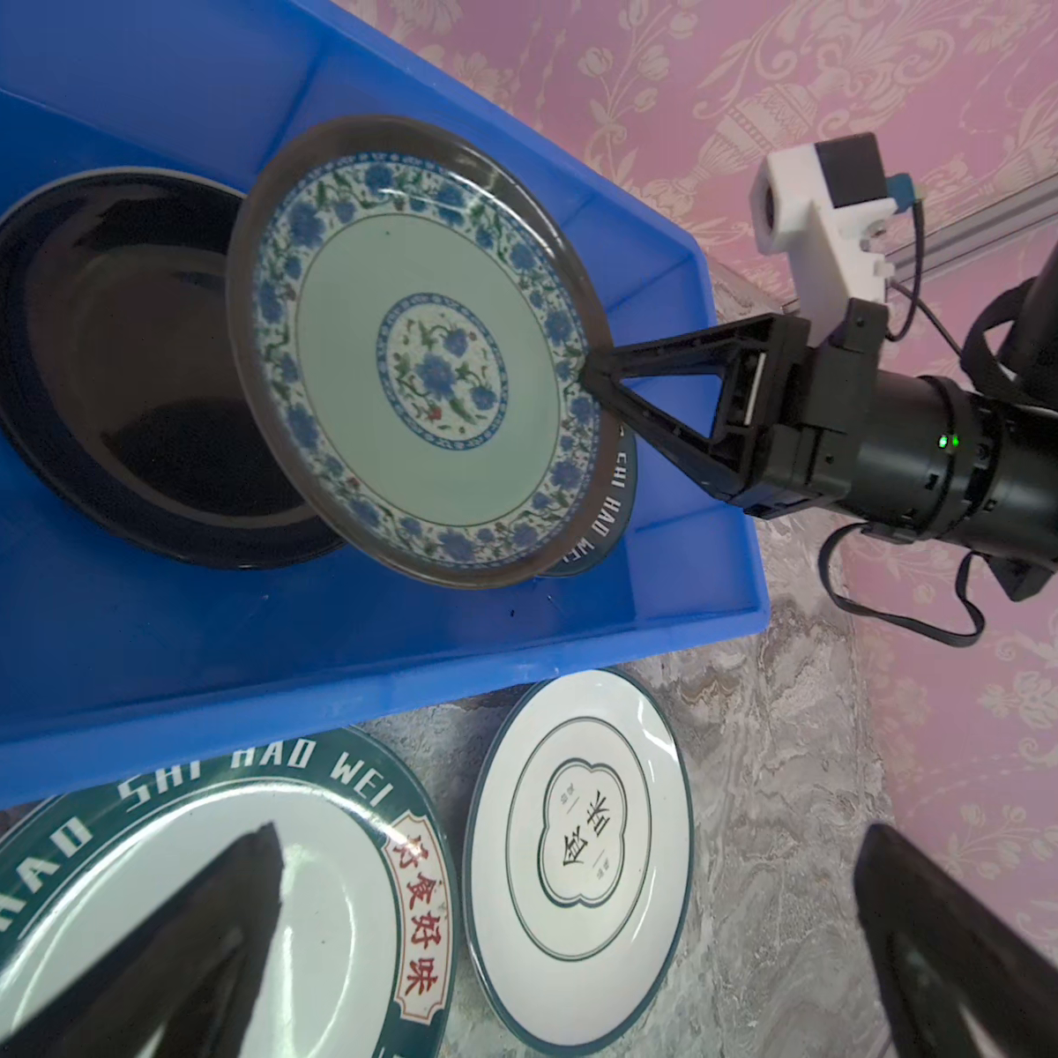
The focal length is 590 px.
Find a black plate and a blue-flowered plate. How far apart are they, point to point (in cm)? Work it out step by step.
Black plate: pixel (101, 354), depth ≈ 21.2 cm
Blue-flowered plate: pixel (419, 324), depth ≈ 21.0 cm
Gap in the image plane ≈ 11.5 cm
Depth gap = 21.2 − 21.0 = 0.2 cm
Straight-line distance = √(gap in the image plane² + depth gap²) = √(11.5² + 0.2²) = 11.5 cm
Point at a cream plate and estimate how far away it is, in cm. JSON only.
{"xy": [577, 865], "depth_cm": 33.4}
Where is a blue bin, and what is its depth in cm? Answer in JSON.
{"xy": [48, 663], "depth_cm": 19.6}
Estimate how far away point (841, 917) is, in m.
0.539
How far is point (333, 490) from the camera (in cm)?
17.3
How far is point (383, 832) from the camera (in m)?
0.258
